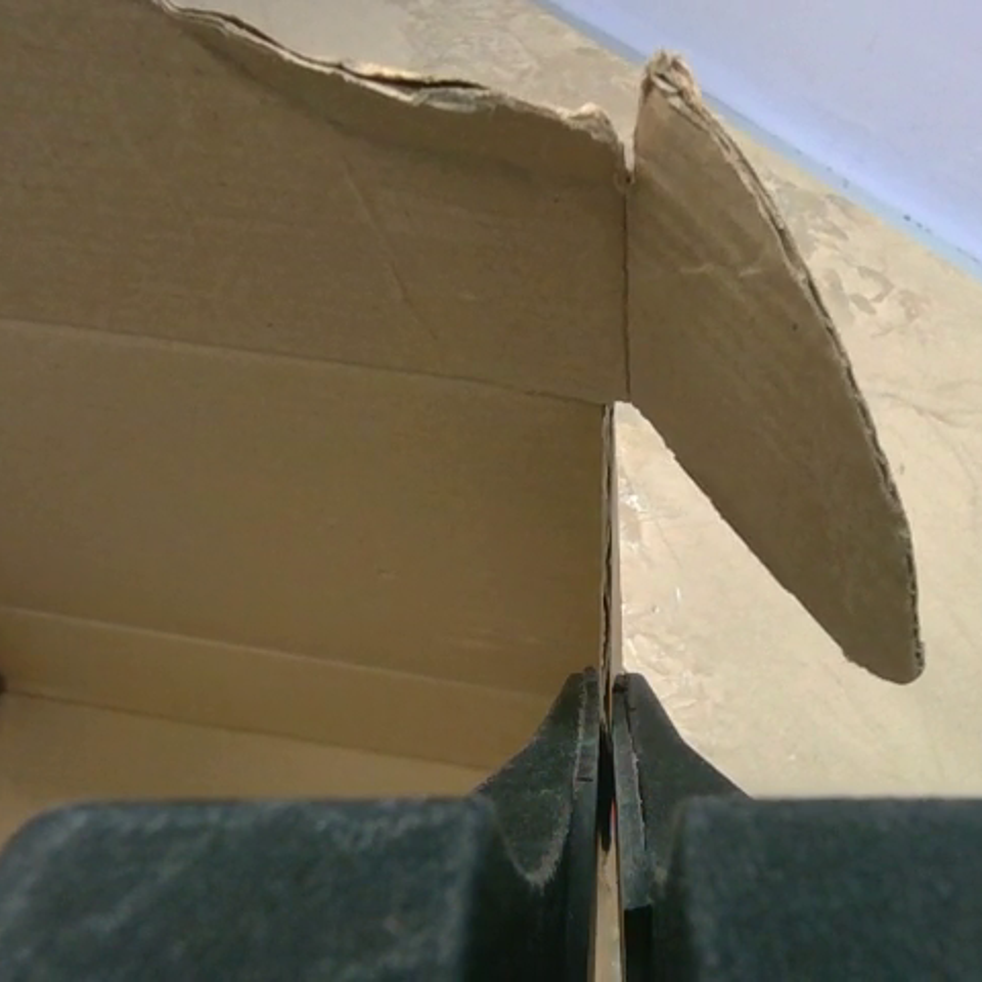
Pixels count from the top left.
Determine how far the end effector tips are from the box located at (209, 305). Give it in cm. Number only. 8.1
